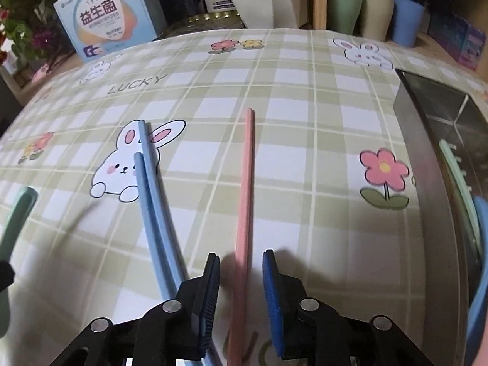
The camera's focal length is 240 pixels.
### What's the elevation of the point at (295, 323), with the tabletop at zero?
4.9 cm.

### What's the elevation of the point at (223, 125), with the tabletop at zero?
0.0 cm.

